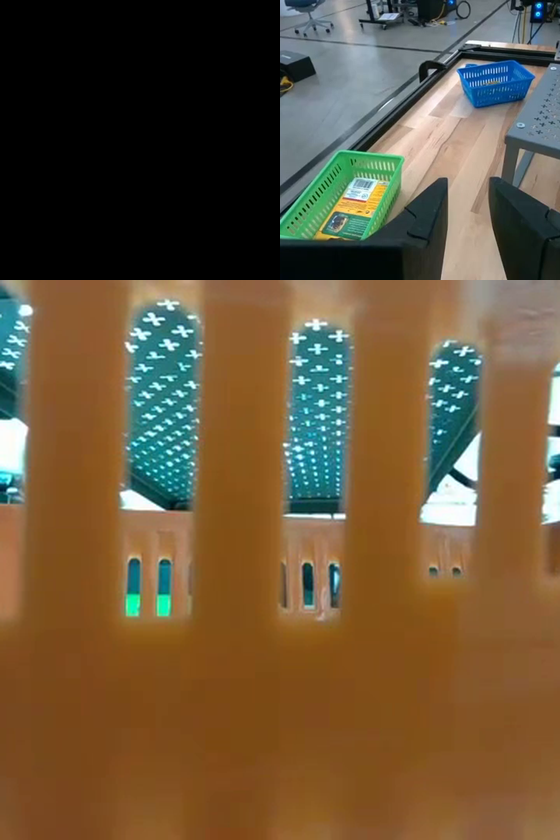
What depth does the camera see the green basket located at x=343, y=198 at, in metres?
roughly 0.38 m

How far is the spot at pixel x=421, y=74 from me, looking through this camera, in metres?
roughly 0.74 m

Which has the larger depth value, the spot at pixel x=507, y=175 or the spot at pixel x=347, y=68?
the spot at pixel x=347, y=68

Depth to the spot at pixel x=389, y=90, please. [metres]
roughly 2.57 m

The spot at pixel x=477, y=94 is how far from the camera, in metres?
roughly 0.55 m

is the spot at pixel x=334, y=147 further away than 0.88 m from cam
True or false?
true

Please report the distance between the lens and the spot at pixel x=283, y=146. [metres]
roughly 2.06 m

